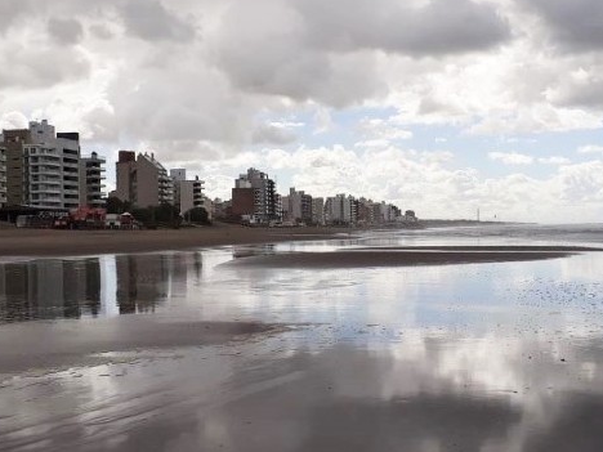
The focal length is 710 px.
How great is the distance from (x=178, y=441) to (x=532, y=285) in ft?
62.4

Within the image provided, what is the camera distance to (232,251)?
172 ft

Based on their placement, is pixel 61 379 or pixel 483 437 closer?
pixel 483 437

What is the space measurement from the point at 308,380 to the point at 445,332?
16.2 ft

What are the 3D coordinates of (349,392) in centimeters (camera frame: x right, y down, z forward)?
(60, 210, 906)

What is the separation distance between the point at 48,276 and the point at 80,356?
17.2 metres

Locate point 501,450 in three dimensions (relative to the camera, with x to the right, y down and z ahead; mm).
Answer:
(1846, 2081, 6782)

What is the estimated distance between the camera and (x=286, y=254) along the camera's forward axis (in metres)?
46.5

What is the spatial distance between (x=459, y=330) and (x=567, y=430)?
6.68m

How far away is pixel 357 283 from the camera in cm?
2427

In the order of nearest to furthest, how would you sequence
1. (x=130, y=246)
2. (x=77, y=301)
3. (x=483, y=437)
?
(x=483, y=437), (x=77, y=301), (x=130, y=246)

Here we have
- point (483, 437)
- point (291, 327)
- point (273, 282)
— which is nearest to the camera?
point (483, 437)

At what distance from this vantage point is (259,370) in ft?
33.9

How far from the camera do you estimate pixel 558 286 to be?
23.4 meters

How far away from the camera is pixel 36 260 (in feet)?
122

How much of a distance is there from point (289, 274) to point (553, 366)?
18.5 meters

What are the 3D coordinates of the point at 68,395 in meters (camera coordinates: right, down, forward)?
(-2.88, 2.11, 8.61)

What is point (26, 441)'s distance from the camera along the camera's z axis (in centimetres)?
678

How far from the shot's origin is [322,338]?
13200mm

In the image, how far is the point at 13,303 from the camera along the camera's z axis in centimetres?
1832

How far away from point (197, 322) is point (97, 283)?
10268 mm

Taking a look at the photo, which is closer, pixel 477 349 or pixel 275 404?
pixel 275 404

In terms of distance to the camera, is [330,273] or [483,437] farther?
[330,273]
